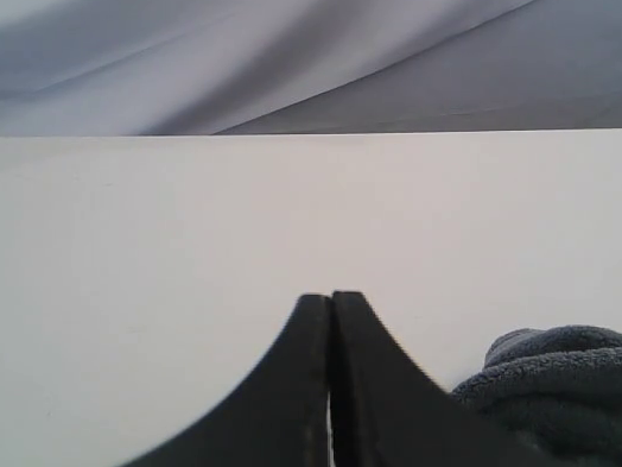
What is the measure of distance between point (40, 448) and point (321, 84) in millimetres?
843

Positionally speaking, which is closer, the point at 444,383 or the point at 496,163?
the point at 444,383

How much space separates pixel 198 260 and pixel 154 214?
10.0 cm

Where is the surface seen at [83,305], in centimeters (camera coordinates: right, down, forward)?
(-17.5, 5.5, 46.1)

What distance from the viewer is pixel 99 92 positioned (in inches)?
43.60

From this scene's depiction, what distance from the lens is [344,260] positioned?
0.48 meters

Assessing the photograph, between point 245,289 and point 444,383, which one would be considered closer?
point 444,383

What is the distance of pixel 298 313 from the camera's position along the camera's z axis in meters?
0.10

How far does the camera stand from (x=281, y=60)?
1048 mm

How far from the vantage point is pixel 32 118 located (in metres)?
1.14

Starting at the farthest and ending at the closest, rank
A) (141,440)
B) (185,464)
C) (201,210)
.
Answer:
1. (201,210)
2. (141,440)
3. (185,464)

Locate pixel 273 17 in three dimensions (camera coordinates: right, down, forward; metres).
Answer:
(-0.065, -0.374, 0.997)

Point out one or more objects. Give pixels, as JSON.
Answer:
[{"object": "towel", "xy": [588, 402]}]

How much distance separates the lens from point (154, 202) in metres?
0.59

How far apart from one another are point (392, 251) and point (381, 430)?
0.42 metres

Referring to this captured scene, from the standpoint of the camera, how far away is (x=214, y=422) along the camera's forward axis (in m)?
0.07

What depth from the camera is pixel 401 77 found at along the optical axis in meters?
1.05

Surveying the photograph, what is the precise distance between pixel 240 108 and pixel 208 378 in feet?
2.62
